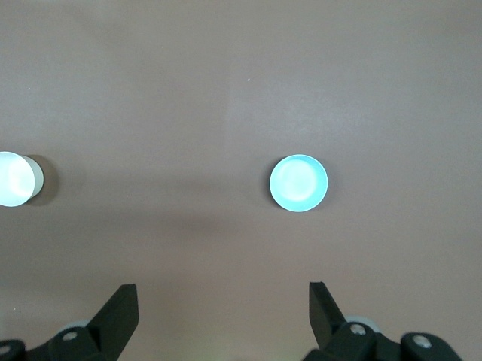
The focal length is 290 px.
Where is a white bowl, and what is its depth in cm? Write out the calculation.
Pixel: (20, 173)
Edge pixels: (21, 156), (21, 204)
Apparent span = 204 − 156 = 48 px
Actual span ≈ 10.2 cm
Distance = focal length × actual span / apparent span = 290 × 10.2 / 48 = 61.6 cm
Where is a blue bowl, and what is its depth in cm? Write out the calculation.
Pixel: (298, 180)
Edge pixels: (278, 203), (319, 162)
Apparent span = √((319 − 278)² + (203 − 162)²) = 58 px
Actual span ≈ 12.1 cm
Distance = focal length × actual span / apparent span = 290 × 12.1 / 58 = 60.5 cm
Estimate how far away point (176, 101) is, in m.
0.625
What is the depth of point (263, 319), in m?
0.680
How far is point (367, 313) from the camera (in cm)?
67.1
